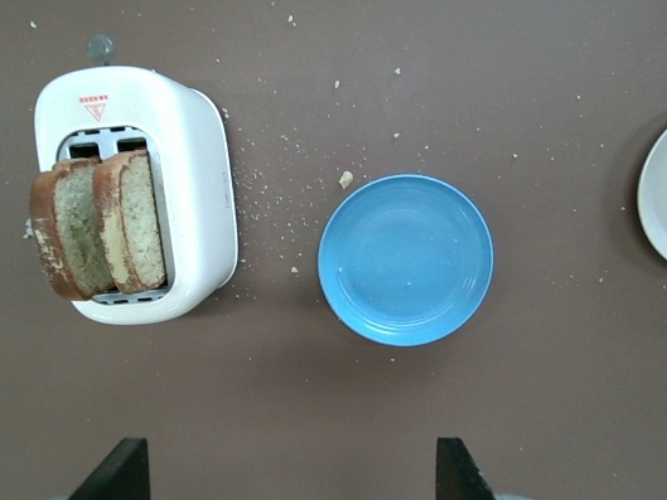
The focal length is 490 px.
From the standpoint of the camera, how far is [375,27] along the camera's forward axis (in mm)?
538

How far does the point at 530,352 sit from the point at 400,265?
19.6 cm

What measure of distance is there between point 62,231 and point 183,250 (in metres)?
0.10

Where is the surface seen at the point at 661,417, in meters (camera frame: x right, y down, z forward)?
(0.410, 0.210, 0.608)

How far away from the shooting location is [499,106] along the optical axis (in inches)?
21.66

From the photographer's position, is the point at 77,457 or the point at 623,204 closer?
the point at 623,204

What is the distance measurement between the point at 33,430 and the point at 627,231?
0.78 meters

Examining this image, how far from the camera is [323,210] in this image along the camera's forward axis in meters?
0.57

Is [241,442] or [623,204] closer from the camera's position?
[623,204]

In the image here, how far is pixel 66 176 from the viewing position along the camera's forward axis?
358mm

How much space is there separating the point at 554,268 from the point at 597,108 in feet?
0.61

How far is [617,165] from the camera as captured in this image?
1.832 ft

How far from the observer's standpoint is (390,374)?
603mm

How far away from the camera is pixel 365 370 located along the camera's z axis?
1.976 ft

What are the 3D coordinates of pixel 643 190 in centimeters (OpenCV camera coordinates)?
(34.2, -6.5, 54.3)

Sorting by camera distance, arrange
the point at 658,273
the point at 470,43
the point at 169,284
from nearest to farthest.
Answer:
the point at 169,284
the point at 470,43
the point at 658,273

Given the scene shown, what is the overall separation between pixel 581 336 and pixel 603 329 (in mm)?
27

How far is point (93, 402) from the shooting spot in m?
0.61

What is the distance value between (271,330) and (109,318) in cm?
21.2

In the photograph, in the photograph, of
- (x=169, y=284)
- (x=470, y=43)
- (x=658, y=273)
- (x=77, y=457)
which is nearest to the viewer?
(x=169, y=284)

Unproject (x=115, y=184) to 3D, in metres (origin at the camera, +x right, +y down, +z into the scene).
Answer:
(-0.151, -0.045, 0.336)

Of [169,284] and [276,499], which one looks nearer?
[169,284]

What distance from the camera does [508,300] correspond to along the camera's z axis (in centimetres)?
58.6
